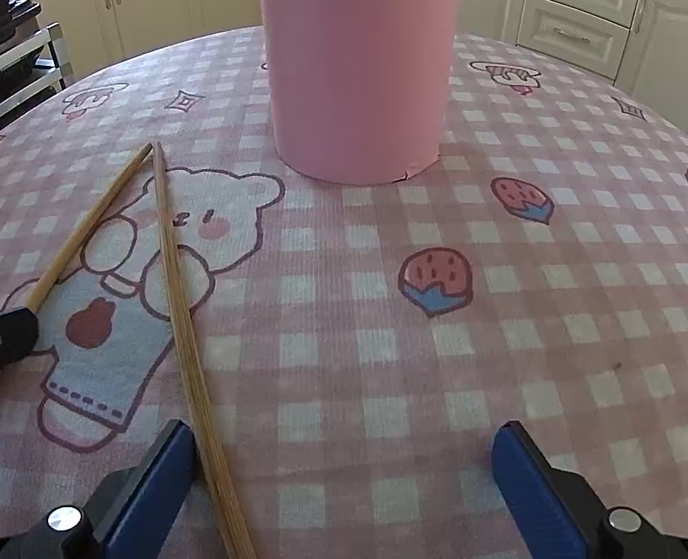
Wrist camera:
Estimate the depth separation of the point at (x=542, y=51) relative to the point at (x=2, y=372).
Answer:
1.337 meters
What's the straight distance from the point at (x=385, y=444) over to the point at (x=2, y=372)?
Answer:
0.134 meters
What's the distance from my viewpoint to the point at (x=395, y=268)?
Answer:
0.159 meters
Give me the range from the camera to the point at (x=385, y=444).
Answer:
0.117 meters
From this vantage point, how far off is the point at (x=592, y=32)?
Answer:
1.292 meters
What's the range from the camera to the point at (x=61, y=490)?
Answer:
0.103 meters
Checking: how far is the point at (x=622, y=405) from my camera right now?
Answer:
0.122 meters
